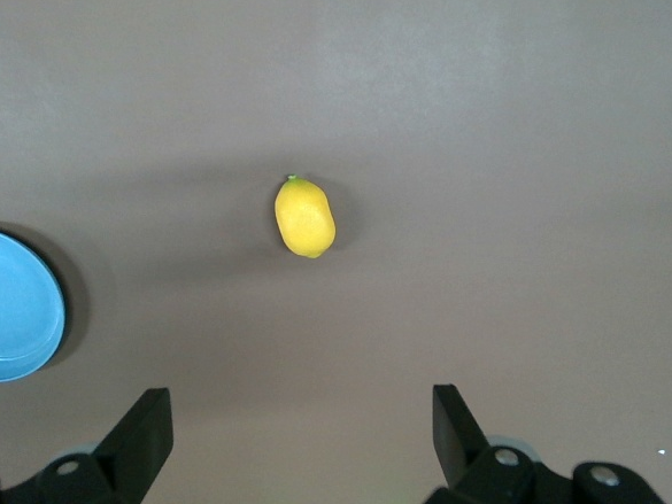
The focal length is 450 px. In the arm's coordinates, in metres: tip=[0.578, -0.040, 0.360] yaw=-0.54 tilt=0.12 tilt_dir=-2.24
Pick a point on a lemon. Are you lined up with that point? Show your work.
Lemon: pixel (304, 219)
Going straight down, the gripper lands at: (323, 216)
Error right in the image ≈ -0.019 m
Error up in the image ≈ -0.002 m
Image right, in the arm's axes = (cos(yaw), sin(yaw)) = (cos(-0.54), sin(-0.54)) = (0.858, -0.514)
Image up, in the arm's axes = (-sin(yaw), cos(yaw)) = (0.514, 0.858)
Move = error right × image right + error up × image up = -0.019 × (0.858, -0.514) + (-0.002) × (0.514, 0.858) = (-0.017, 0.008) m
Target = tip + move = (0.578, -0.040) + (-0.017, 0.008) = (0.561, -0.032) m
Length of the move = √((-0.017)² + 0.008²) = 0.019 m
Lined up (within 0.02 m)? 0.019 < 0.02, so yes
